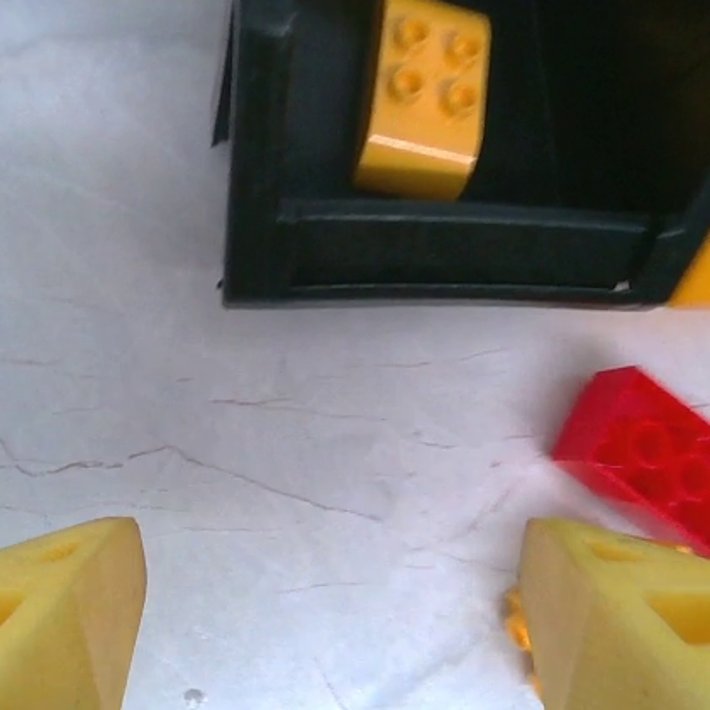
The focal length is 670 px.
After a quarter turn to the left, which edge would the lone red brick at (676,470) be closer to, the top or bottom?
=> top
To slip past the lone red brick at (676,470) without contact, should the gripper travel along the left or right part of the frame?
=> left
